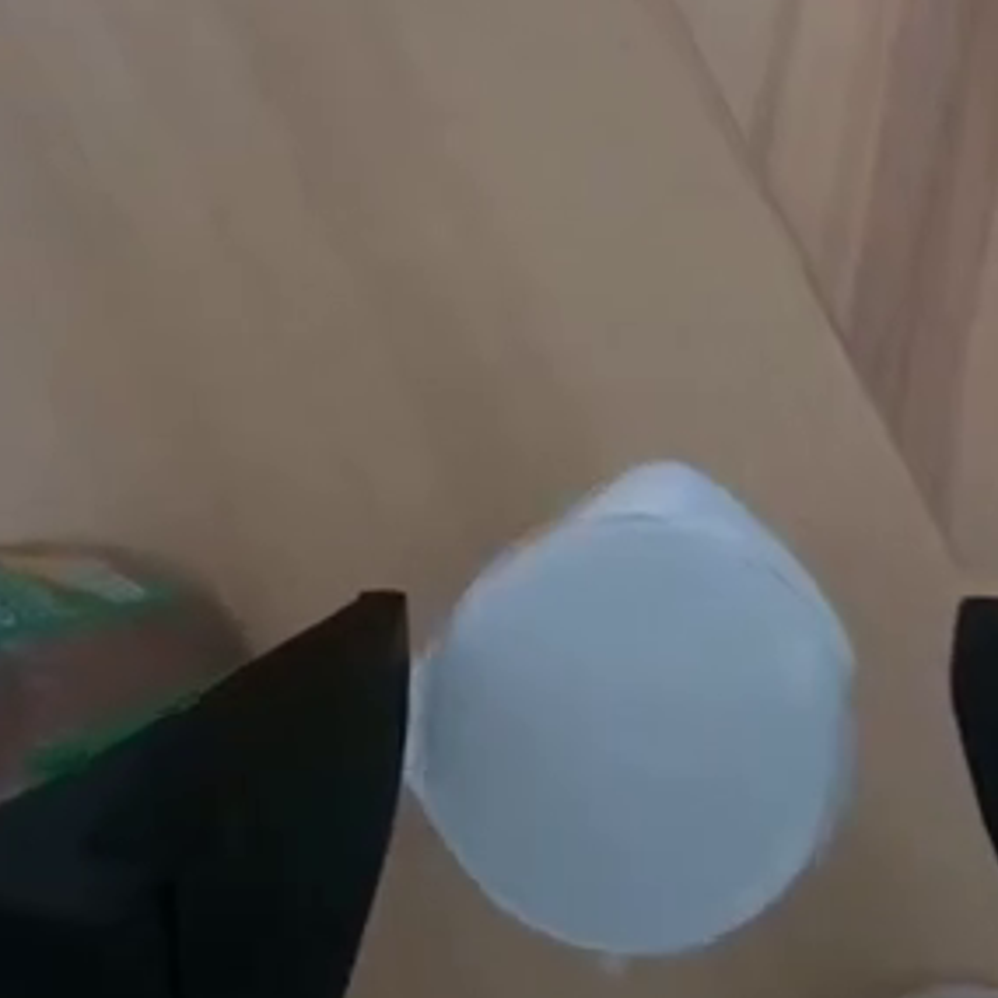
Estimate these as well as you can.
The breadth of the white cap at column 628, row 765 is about 40 mm.
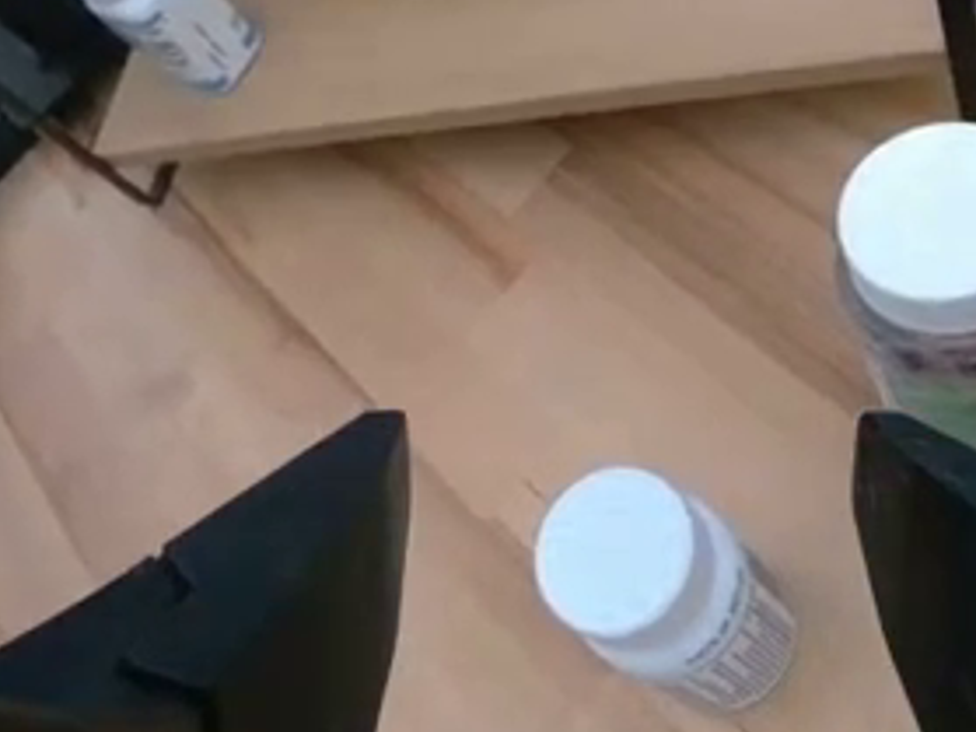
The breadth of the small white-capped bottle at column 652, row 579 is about 46 mm.
